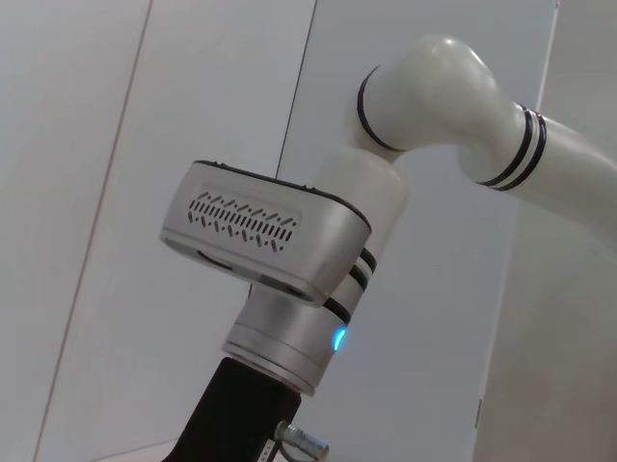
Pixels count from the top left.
Comparing the surface at (34, 305) and the surface at (586, 103), the more distant object is the surface at (586, 103).
The distance from the camera to the surface at (606, 84) exceeds that to the surface at (15, 192) by 1166 millimetres.
The real-world distance between the surface at (15, 192) and the surface at (606, 84) is approximately 1659 millimetres.
From where the picture was taken, the surface at (368, 339) is about 906 millimetres away.
The camera's distance to the surface at (445, 249) comes out to 900 millimetres.
